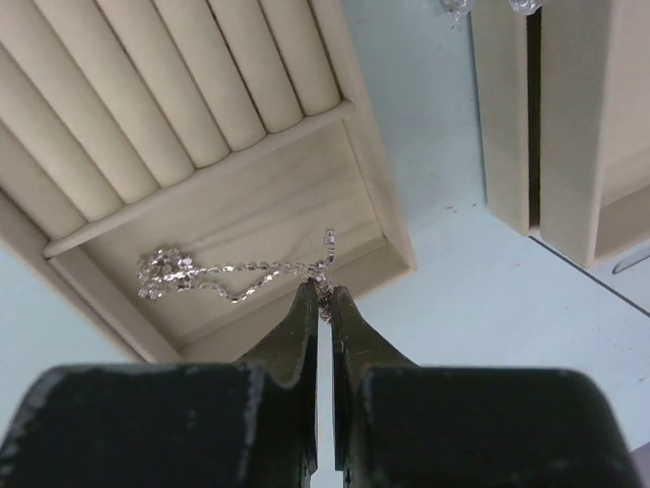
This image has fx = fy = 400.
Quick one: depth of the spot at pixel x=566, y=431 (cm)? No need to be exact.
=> 3 cm.
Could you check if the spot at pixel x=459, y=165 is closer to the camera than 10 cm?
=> No.
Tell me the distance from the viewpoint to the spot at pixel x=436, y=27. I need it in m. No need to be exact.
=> 0.17 m.
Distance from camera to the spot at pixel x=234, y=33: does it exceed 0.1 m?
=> Yes.
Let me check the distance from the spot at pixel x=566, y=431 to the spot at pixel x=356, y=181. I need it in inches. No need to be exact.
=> 6 in.
